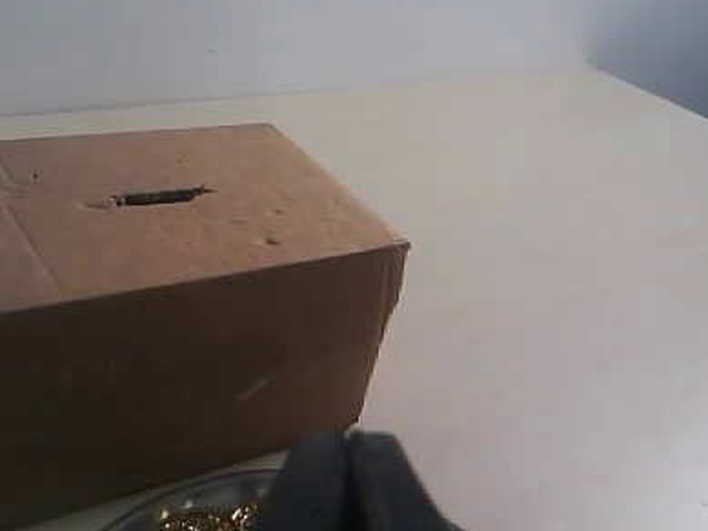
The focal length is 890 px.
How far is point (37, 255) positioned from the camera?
32.9 centimetres

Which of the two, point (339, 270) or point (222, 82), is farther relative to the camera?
point (222, 82)

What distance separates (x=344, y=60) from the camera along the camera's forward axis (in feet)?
2.749

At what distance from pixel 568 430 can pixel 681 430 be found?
66mm

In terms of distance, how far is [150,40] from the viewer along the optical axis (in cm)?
71.1

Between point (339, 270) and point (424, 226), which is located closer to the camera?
point (339, 270)

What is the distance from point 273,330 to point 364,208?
0.077 metres

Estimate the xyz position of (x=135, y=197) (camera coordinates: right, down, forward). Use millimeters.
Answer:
(-94, -29, 384)

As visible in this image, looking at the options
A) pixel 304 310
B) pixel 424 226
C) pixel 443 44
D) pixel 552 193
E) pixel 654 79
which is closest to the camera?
pixel 304 310

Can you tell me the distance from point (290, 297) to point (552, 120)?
587mm

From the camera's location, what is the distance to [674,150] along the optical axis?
871 mm

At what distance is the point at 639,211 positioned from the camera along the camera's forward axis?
0.731 m

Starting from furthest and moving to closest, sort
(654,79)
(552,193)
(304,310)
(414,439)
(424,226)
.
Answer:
(654,79)
(552,193)
(424,226)
(414,439)
(304,310)

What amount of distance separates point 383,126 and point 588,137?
21.3 cm

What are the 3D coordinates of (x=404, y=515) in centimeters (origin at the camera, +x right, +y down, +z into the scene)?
(0.5, 2.6, 9.3)

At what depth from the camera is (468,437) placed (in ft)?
1.469

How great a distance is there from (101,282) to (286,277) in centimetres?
7.5

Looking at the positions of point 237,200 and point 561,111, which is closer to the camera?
point 237,200

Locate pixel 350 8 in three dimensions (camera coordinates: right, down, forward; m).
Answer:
(-0.003, -0.232, 0.807)

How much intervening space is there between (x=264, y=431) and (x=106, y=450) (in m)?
0.076

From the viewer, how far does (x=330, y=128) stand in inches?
30.15

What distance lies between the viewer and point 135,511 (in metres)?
0.355

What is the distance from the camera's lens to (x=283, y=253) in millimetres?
363
